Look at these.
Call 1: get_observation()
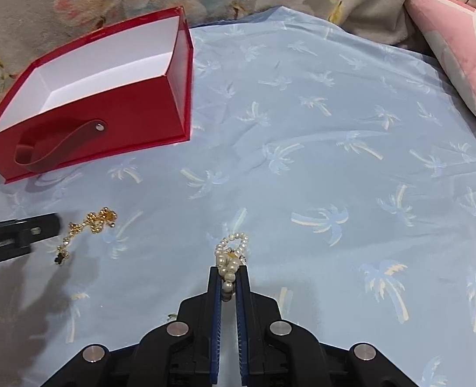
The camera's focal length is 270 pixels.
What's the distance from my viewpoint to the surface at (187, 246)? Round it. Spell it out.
twenty-two centimetres
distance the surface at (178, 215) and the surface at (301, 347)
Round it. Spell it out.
nineteen centimetres
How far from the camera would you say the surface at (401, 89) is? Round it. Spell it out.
thirty-seven centimetres
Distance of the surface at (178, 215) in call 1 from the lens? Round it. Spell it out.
twenty-five centimetres
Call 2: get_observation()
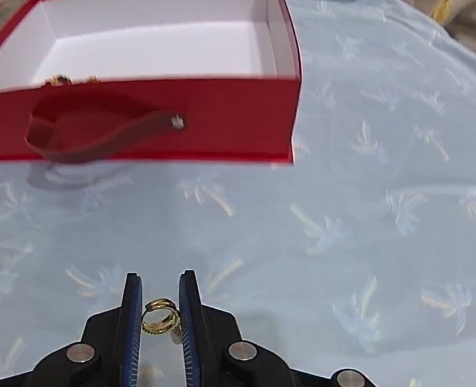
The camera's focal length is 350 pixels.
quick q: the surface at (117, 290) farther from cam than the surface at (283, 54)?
nope
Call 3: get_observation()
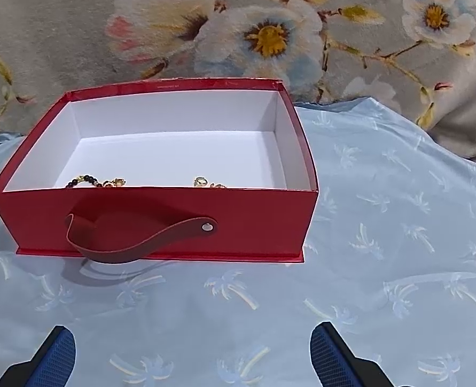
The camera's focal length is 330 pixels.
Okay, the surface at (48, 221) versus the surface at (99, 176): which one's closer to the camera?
the surface at (48, 221)
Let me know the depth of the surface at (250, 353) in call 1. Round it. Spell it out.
seven centimetres
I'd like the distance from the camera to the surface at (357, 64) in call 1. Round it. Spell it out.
forty-two centimetres
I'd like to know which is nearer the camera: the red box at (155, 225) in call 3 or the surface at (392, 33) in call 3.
the red box at (155, 225) in call 3
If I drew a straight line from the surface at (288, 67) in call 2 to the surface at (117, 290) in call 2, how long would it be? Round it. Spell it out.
twenty-four centimetres
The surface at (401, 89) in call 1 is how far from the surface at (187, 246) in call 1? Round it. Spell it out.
forty-one centimetres
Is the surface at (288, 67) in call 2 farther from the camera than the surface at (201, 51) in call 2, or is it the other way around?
the surface at (201, 51) in call 2
